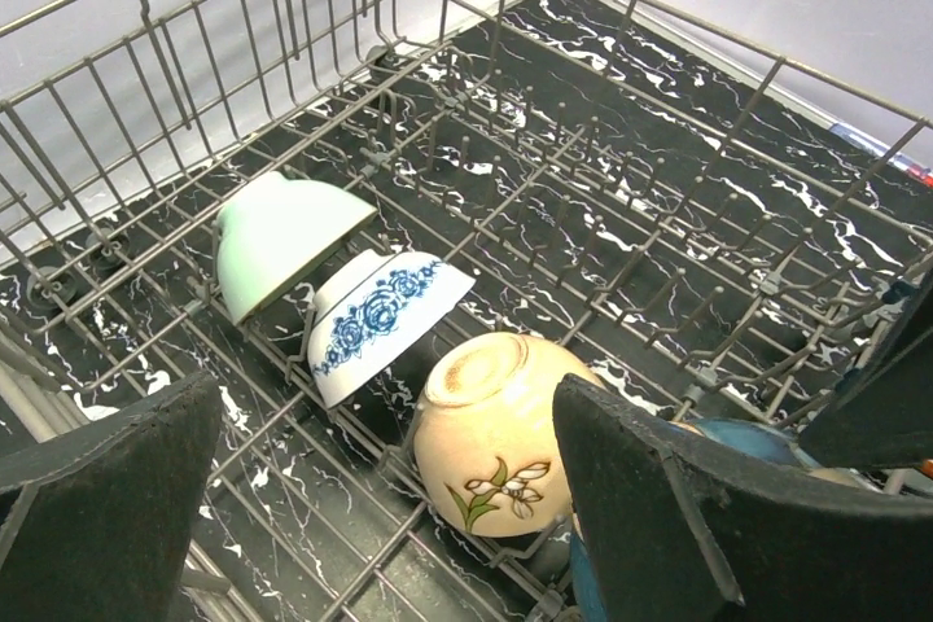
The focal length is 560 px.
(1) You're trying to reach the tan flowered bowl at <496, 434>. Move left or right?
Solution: Right.
